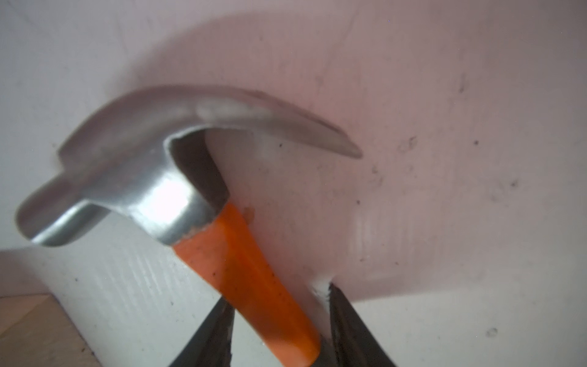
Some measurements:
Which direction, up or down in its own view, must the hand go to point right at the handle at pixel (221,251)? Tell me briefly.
Looks like up.
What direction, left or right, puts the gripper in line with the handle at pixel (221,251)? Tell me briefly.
That's left.
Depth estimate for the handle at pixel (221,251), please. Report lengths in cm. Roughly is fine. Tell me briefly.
The camera is 8 cm from the handle at pixel (221,251).
